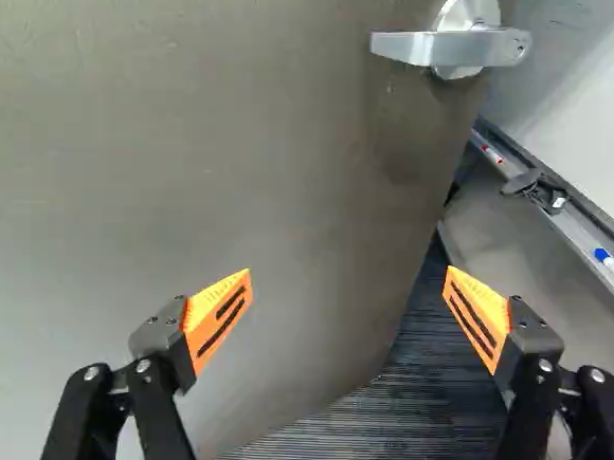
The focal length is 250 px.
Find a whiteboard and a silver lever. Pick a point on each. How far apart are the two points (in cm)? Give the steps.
Whiteboard: pixel (588, 103), depth ≈ 56.5 cm
Silver lever: pixel (466, 41), depth ≈ 19.8 cm
Offset across the image ≈ 47.6 cm
Depth offset = 56.5 - 19.8 = 36.7 cm
Distance = √(offset across the image² + depth offset²) = √(47.6² + 36.7²) = 60.1 cm
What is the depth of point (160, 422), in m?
0.083
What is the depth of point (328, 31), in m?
0.213
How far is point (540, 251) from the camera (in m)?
0.846
